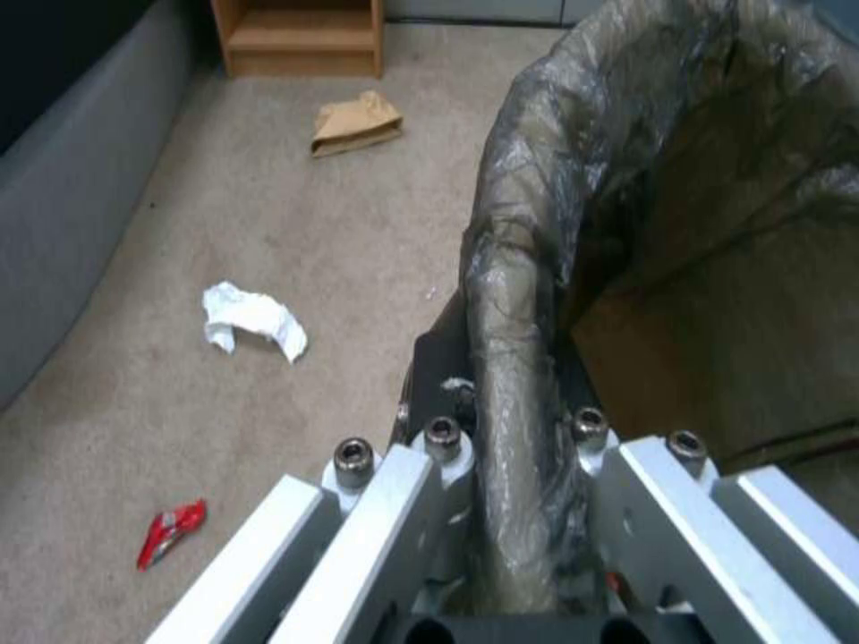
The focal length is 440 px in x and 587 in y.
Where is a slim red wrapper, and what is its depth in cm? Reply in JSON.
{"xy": [169, 532], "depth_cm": 49.5}
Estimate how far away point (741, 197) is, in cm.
17.5
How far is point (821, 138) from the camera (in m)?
0.155
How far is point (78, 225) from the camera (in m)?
0.650
